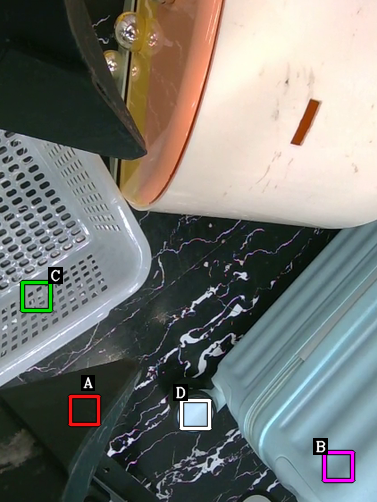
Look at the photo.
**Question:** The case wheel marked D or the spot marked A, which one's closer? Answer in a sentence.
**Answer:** Checking the spot marked A against the case wheel marked D, the one with less depth is the spot marked A.

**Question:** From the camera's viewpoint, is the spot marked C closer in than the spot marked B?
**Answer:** no

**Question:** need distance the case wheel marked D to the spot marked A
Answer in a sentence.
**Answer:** Going straight from the case wheel marked D to the spot marked A covers 354mm.

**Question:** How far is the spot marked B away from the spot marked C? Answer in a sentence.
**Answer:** Measured in 3D, the distance from the spot marked B to the spot marked C is 310mm.

